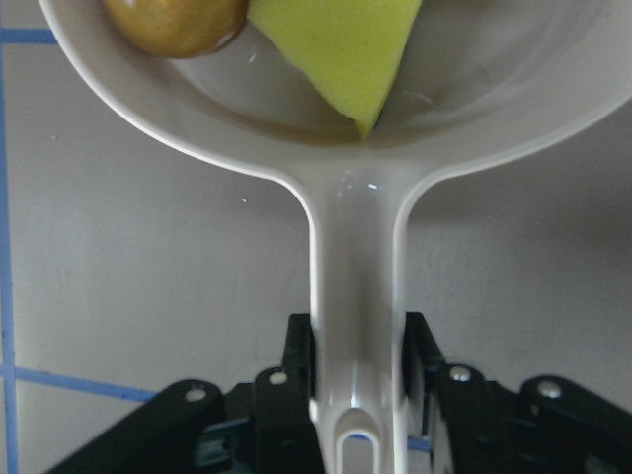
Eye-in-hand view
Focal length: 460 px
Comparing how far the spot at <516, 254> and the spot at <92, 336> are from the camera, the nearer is the spot at <516, 254>.
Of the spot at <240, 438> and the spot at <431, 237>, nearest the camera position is the spot at <240, 438>.
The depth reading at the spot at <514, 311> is twenty-seven centimetres.
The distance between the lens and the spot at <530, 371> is twenty-eight centimetres.
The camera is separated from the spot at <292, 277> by twenty-nine centimetres.
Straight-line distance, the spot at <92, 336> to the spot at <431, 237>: twenty-four centimetres.
